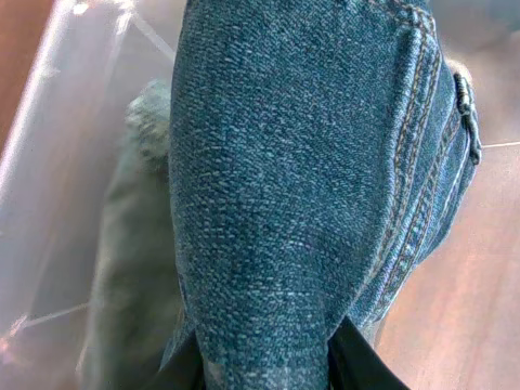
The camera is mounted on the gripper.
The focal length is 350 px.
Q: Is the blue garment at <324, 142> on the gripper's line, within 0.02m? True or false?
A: false
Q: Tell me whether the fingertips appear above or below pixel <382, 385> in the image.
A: above
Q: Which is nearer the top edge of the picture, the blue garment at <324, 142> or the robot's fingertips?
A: the blue garment at <324, 142>
